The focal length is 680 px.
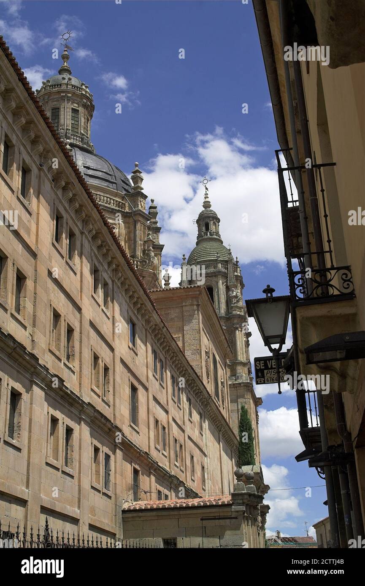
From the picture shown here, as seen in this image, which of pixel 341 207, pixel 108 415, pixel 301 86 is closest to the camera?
pixel 341 207

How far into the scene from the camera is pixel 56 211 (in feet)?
75.4

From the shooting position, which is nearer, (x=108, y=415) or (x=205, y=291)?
(x=108, y=415)

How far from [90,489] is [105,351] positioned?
5767 millimetres

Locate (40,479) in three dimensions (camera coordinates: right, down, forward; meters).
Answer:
(-3.95, 5.20, 18.91)

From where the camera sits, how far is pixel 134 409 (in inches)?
1207

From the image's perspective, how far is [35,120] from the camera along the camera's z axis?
20.6m

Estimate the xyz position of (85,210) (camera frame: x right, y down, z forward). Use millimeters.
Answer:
(-3612, -3084, 25344)

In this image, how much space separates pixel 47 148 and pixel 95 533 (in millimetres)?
13216

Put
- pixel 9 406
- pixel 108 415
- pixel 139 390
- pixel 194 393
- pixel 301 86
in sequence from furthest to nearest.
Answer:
pixel 194 393, pixel 139 390, pixel 108 415, pixel 9 406, pixel 301 86

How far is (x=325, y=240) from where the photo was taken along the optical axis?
12.0 meters

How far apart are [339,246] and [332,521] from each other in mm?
4694

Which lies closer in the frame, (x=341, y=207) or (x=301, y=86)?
(x=341, y=207)

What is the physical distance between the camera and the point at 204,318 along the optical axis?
5119 cm

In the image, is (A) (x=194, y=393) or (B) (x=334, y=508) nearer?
(B) (x=334, y=508)

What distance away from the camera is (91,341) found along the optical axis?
2522cm

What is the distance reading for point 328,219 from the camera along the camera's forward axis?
428 inches

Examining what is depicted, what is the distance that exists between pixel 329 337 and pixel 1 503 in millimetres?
12621

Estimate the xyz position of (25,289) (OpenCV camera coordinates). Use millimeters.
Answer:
(-4560, -104, 19641)

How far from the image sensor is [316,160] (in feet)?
39.0

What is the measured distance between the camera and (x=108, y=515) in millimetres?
25188
